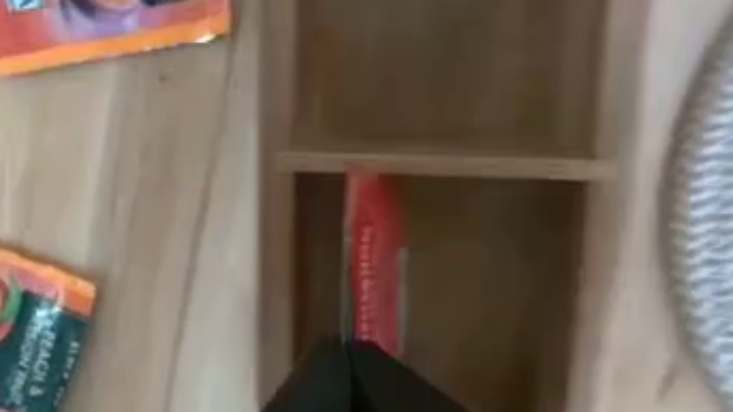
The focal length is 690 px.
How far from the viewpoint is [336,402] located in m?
0.081

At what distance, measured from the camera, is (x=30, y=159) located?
206 mm

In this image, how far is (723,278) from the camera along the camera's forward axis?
0.641 ft

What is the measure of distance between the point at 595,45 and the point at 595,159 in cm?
2.9

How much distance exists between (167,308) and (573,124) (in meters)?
0.129

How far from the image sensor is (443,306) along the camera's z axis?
0.669 feet

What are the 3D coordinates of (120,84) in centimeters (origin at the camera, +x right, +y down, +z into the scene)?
(-7.3, -3.6, 20.1)

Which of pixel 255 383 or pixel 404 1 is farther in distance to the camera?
pixel 255 383

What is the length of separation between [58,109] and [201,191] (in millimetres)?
51

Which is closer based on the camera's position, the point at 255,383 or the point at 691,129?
the point at 691,129

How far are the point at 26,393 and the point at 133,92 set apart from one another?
106mm

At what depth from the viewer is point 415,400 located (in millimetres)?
83

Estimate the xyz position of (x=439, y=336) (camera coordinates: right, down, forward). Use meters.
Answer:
(0.021, 0.038, 0.205)

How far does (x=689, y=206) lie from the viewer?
19.4 centimetres

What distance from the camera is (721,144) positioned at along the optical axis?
0.625 feet

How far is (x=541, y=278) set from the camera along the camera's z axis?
0.204 meters

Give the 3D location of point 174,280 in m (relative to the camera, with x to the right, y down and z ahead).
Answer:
(-0.060, 0.023, 0.210)

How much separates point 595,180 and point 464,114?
1.57 inches

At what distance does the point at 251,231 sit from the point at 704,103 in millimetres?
126

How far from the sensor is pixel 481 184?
0.198 m
